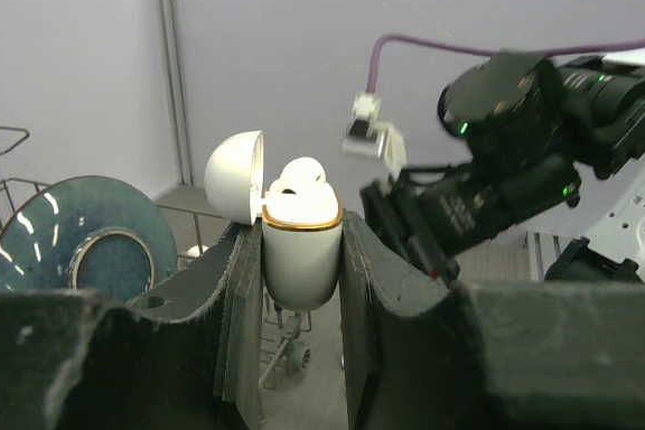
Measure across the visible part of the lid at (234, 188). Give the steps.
Actual size ≈ 2.3 cm
Opposite edges: (233, 136), (235, 221)
Size in pixels = √((235 - 233)² + (221 - 136)²) = 85 px
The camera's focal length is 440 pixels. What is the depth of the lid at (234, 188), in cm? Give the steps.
Distance from the camera = focal length × actual size / size in pixels = 440 × 2.3 / 85 = 11.9 cm
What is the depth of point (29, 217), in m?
0.39
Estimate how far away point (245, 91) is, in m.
0.88
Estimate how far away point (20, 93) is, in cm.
64.5
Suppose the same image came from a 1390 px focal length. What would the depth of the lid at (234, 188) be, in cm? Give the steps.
Distance from the camera = focal length × actual size / size in pixels = 1390 × 2.3 / 85 = 37.6 cm
